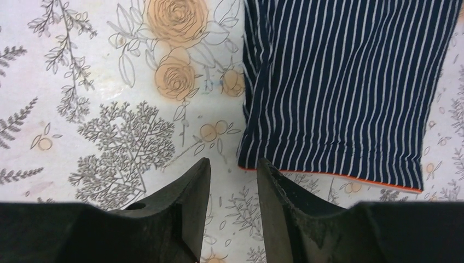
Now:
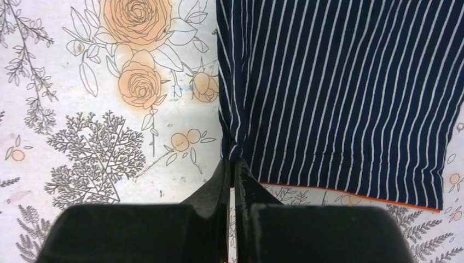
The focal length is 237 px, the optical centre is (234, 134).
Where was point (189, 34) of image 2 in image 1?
[222, 35]
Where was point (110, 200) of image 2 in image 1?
[136, 191]
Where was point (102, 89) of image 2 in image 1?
[139, 80]
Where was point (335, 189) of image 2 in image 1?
[340, 174]
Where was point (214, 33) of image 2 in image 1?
[242, 37]
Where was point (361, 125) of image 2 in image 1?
[360, 120]
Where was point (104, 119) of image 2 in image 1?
[138, 109]
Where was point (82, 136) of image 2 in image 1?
[115, 125]
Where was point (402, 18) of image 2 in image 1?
[387, 35]
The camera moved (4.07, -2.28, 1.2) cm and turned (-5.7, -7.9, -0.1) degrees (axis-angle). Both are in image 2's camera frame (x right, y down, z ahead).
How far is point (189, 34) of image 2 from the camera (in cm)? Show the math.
Match in image 1: (222, 35)
Lens distortion: small
Without the rotation = (222, 35) rotated by (5.7, 7.9, 0.1) degrees = (255, 6)
Disparity in x = 255 - 189 = 66 px
Pixels from centre = 255 - 234 = 21 px
Depth = (focal length · move right - pixels from centre · move ahead) / disparity = (237 · 4.07 - 21 · 1.2) / 66 = (964.59 - 25.2) / 66 = 939.39 / 66 = 14.2 cm
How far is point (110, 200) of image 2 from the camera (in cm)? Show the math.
Match in image 1: (136, 191)
Lens distortion: small
Without the rotation = (136, 191) rotated by (5.7, 7.9, 0.1) degrees = (174, 164)
Disparity in x = 174 - 110 = 64 px
Pixels from centre = 174 - 234 = -60 px
Depth = (focal length · move right - pixels from centre · move ahead) / disparity = (237 · 4.07 - (-60) · 1.2) / 64 = (964.59 - (-72)) / 64 = 1036.59 / 64 = 16.2 cm
